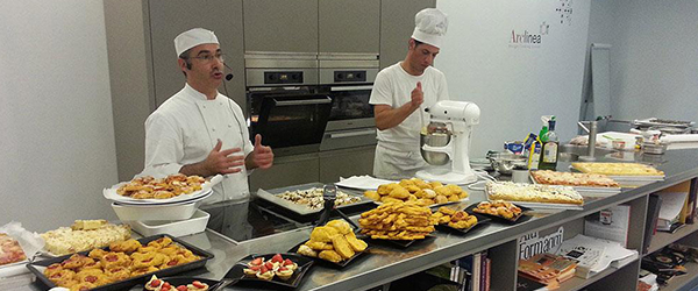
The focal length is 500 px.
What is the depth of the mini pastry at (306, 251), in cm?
153.1
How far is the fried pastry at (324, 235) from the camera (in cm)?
157.6
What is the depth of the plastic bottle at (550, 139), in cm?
282.3
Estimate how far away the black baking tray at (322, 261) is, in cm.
150.1
